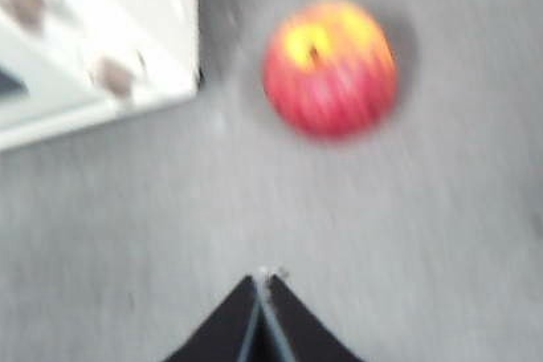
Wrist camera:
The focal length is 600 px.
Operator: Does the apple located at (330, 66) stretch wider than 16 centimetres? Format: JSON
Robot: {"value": false}
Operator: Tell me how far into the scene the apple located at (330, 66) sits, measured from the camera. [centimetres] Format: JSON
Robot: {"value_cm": 32.1}
